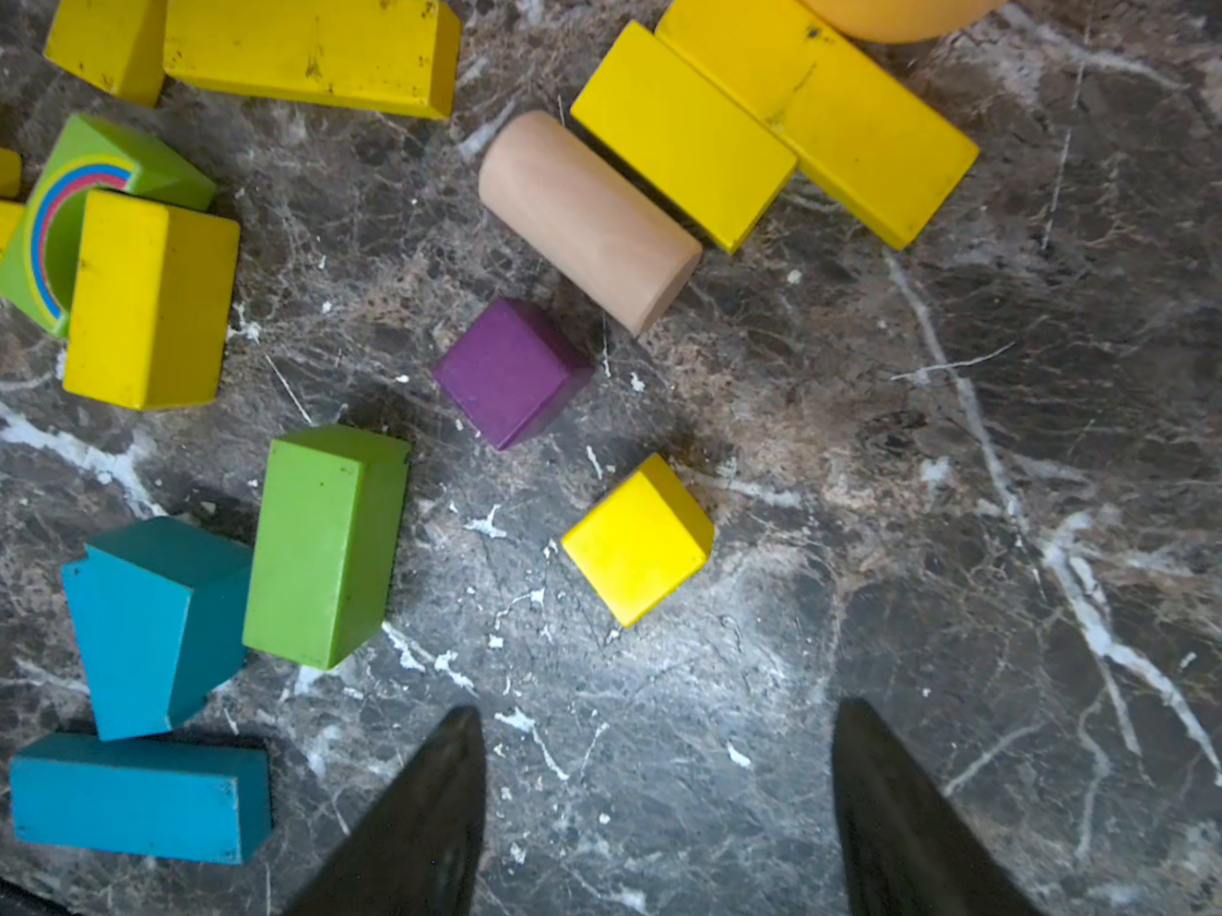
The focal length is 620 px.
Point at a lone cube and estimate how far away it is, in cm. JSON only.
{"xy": [635, 536], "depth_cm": 16.8}
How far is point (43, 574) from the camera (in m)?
0.228
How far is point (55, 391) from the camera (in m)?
0.223
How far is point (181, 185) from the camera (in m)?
0.198
